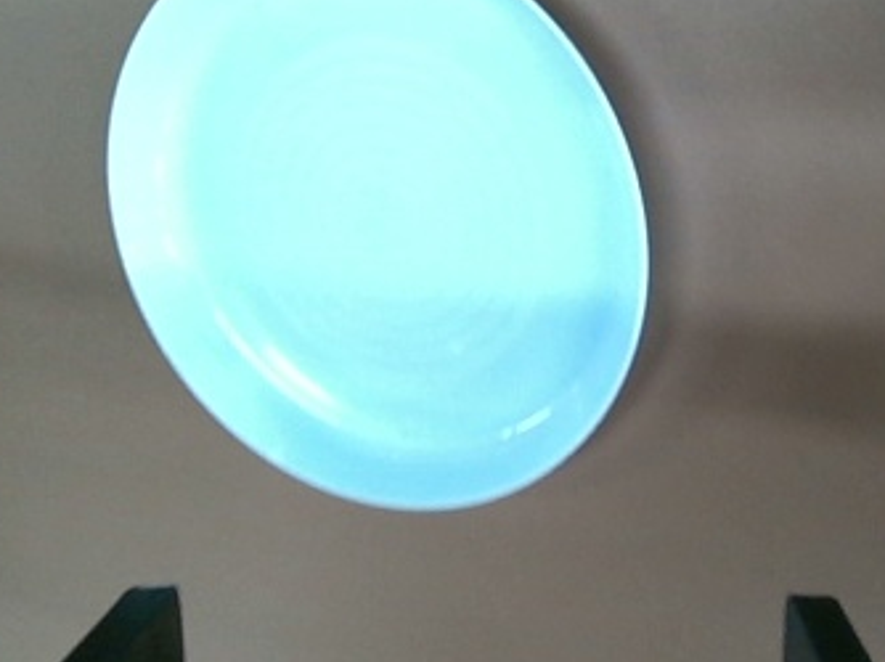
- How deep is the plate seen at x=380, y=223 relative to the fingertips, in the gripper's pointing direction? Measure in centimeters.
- about 16.6 cm
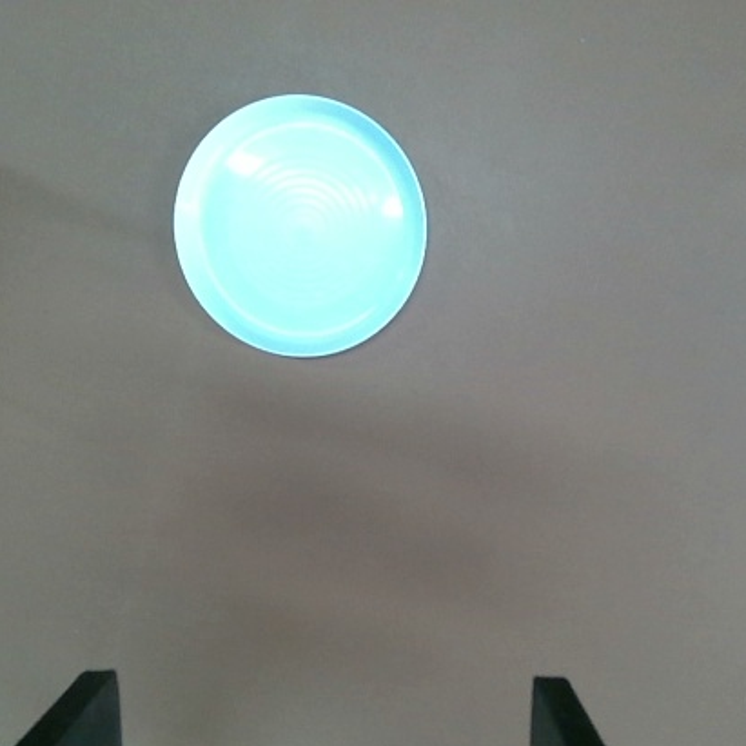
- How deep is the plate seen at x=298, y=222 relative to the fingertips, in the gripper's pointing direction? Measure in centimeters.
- about 38.6 cm
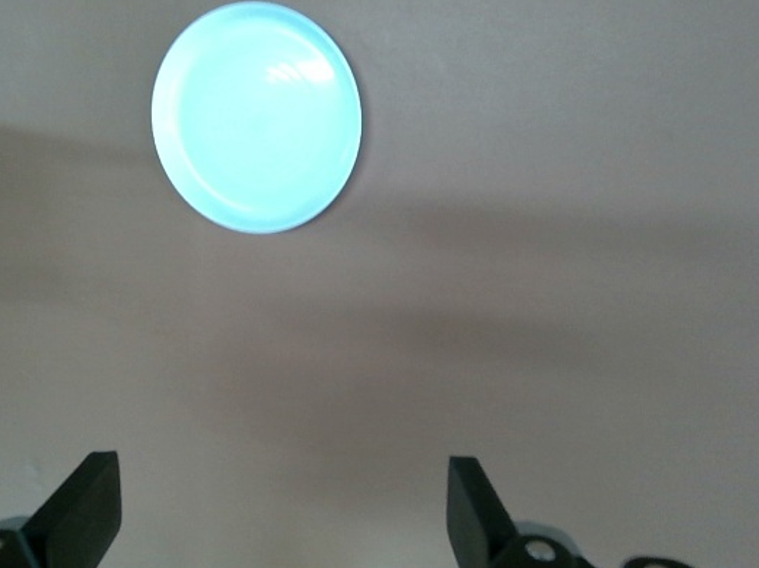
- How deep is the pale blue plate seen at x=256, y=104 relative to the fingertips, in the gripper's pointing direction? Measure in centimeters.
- about 33.1 cm
